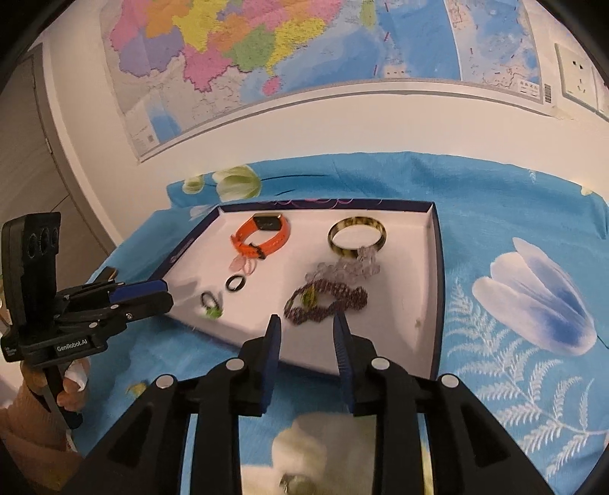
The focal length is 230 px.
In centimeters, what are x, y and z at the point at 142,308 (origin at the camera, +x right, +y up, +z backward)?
(-12.4, -3.5, -14.4)

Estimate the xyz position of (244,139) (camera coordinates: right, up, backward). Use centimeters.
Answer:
(-11.3, 22.6, -37.4)

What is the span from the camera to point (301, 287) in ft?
0.68

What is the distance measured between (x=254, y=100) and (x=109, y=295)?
0.35 meters

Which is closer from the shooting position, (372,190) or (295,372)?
(295,372)

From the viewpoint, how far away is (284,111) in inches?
12.31

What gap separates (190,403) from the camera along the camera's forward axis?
6.3 centimetres

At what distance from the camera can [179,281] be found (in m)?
0.26

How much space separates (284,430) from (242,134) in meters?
0.43

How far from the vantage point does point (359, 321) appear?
173 millimetres

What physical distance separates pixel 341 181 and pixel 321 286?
202 mm

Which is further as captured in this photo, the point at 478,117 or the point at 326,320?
the point at 478,117

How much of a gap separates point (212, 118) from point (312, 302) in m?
0.40

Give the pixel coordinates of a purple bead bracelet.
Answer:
[327,301]

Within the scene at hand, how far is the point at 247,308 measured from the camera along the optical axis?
8.27 inches

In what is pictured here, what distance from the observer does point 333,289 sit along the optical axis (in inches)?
7.57

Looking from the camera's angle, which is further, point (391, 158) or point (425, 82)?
point (391, 158)

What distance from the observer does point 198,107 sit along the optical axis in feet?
1.15

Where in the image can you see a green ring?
(309, 298)
